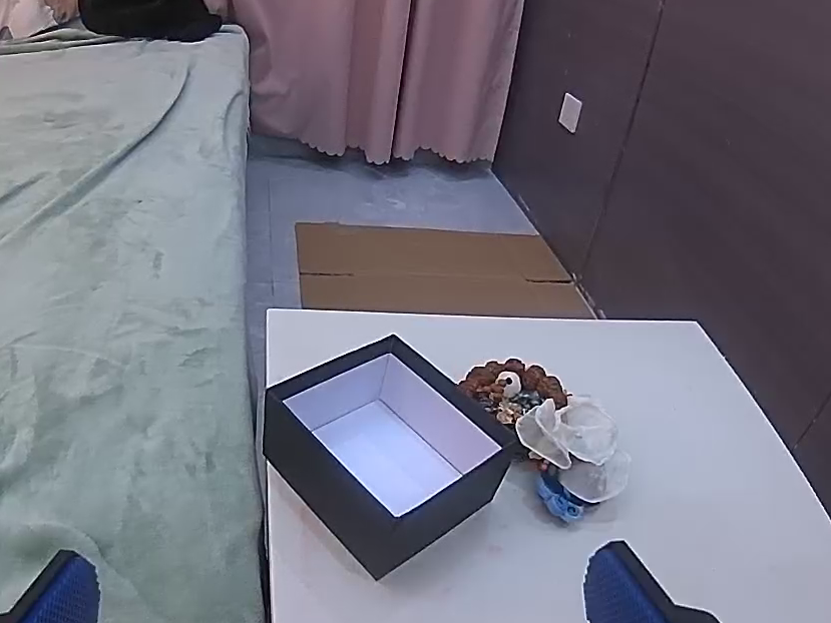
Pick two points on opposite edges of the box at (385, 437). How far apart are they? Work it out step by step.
Physical size ≈ 12.2 cm
Edge pixels: (310, 507), (449, 380)
Apparent size = √((449 - 310)² + (507 - 380)²) = 188 px
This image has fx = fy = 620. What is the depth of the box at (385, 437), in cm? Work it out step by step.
Depth = focal length · physical size / apparent size = 620 · 12.2 / 188 = 40.2 cm
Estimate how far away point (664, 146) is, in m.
1.088
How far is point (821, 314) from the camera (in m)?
0.721
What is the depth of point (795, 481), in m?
0.421
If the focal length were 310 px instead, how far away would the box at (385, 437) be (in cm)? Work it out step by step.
Depth = focal length · physical size / apparent size = 310 · 12.2 / 188 = 20.1 cm
